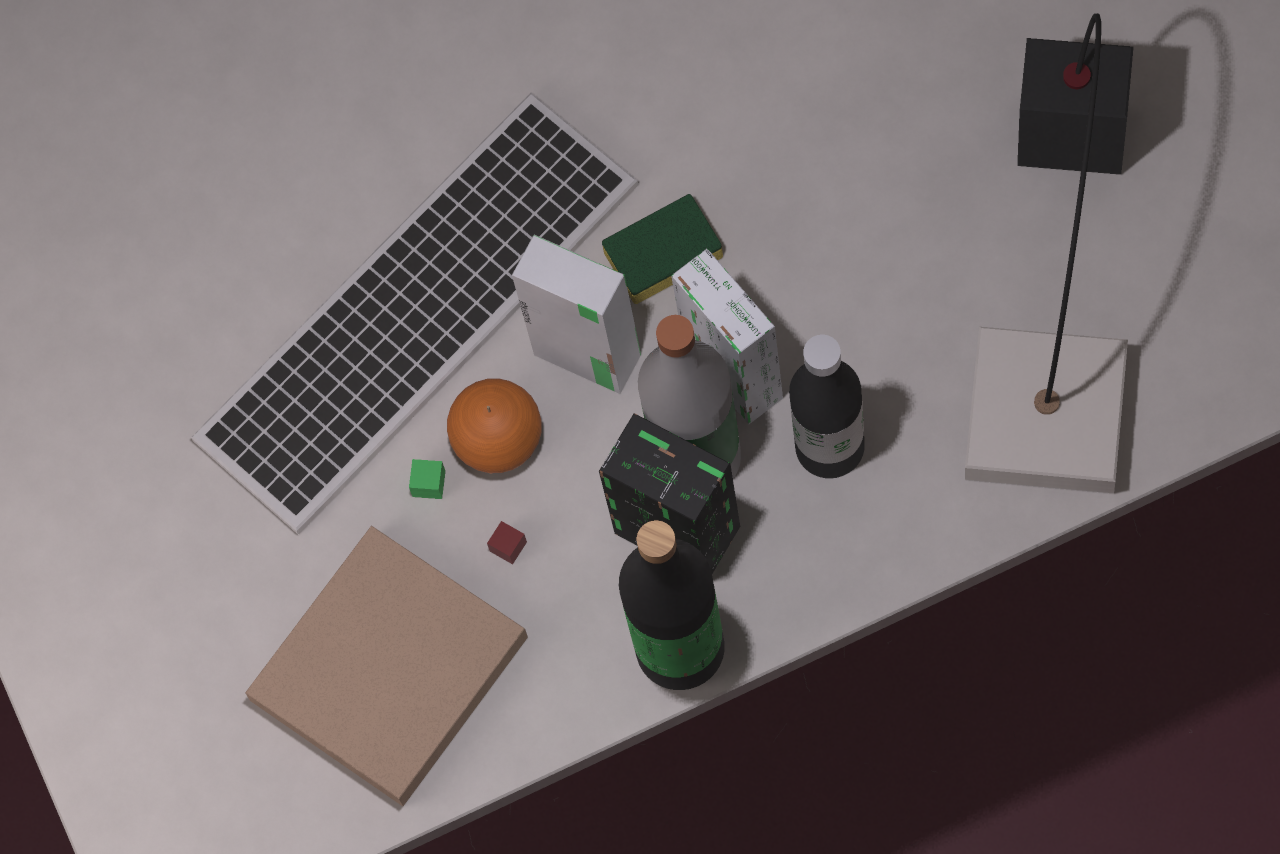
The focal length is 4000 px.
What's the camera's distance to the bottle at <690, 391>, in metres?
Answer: ~3.24 meters
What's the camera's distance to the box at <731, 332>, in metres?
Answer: ~3.30 meters
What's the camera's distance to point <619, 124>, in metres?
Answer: ~3.57 meters
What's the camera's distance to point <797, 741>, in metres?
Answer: ~4.00 meters
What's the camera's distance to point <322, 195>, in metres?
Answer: ~3.56 meters
